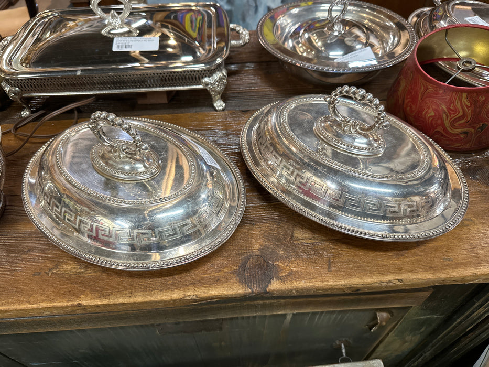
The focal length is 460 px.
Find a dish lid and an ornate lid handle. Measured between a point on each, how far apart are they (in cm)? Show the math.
Dish lid: at (354, 166), depth ≈ 53.6 cm
Ornate lid handle: at (352, 126), depth ≈ 55.2 cm
Offset across the image ≈ 4.9 cm
Depth offset = 55.2 - 53.6 = 1.6 cm
Total distance = √(offset across the image² + depth offset²) = √(4.9² + 1.6²) = 5.2 cm
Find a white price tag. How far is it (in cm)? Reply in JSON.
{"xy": [136, 43], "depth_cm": 68.4}
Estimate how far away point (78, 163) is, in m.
0.52
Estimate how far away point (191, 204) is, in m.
0.51
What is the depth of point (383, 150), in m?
0.55
